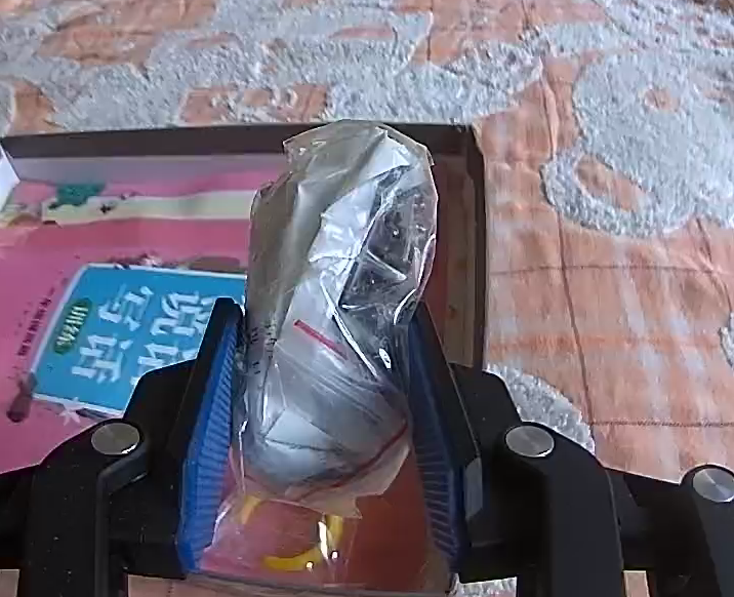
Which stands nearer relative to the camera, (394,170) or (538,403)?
(394,170)

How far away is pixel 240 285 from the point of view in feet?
0.98

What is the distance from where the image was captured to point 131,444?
8.1 centimetres

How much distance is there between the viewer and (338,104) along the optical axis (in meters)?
0.39

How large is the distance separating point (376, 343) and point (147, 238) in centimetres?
24.6

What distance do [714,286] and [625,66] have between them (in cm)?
19.7

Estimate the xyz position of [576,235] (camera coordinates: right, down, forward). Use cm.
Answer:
(10.3, -2.8, 29.6)

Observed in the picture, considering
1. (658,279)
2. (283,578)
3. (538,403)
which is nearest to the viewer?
(283,578)

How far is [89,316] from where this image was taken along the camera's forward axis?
293mm

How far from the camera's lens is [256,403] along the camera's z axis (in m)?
0.12

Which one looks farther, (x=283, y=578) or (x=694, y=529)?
(x=283, y=578)

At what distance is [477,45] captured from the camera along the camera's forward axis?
1.389ft

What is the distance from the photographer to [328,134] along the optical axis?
0.13 meters

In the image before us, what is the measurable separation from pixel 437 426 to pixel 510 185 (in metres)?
0.26

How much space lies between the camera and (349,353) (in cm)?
11.5

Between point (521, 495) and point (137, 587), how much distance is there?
0.19 metres

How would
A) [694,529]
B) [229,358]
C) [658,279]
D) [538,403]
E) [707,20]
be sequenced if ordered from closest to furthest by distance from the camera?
[694,529]
[229,358]
[538,403]
[658,279]
[707,20]

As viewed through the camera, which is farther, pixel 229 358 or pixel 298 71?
pixel 298 71

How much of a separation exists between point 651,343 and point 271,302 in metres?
0.20

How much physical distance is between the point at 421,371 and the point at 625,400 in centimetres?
16.4

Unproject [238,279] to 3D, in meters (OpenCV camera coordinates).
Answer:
(-0.062, -0.008, 0.303)

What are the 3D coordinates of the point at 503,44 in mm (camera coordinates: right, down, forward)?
(102, -179, 422)

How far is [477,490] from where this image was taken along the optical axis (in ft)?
0.27
